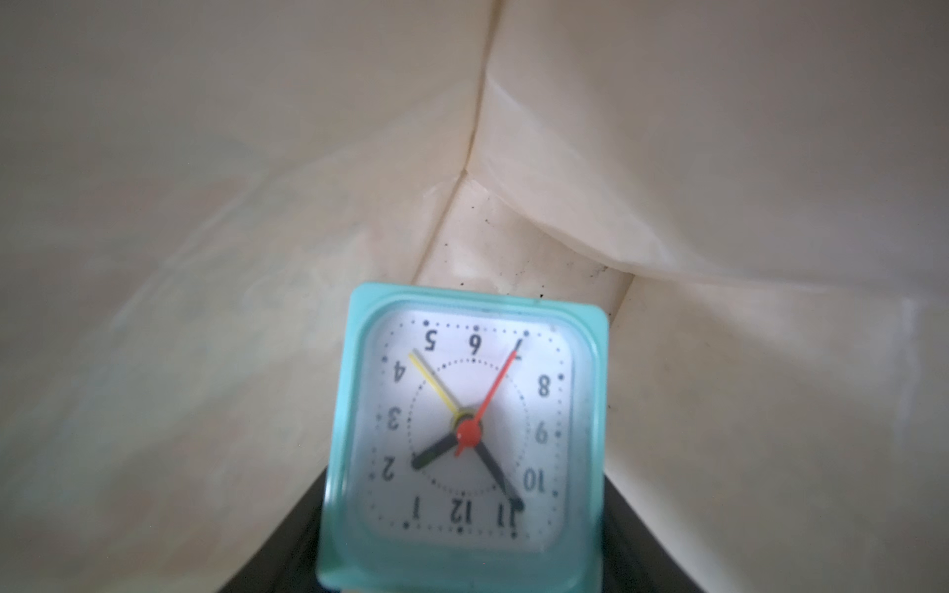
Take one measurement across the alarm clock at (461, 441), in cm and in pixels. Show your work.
Physical span ~ 6.2 cm
Opposite edges: (332, 434), (603, 449)
Apparent span = sqrt((603 - 332)**2 + (449 - 434)**2) = 271 px
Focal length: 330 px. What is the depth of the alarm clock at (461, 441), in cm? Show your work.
Distance from the camera = focal length * physical span / apparent span = 330 * 6.2 / 271 = 7.5 cm
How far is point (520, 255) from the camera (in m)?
0.271
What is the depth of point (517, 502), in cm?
7.5
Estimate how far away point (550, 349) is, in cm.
8.2
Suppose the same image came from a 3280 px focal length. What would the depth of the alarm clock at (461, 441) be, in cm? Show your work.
Distance from the camera = focal length * physical span / apparent span = 3280 * 6.2 / 271 = 75.0 cm
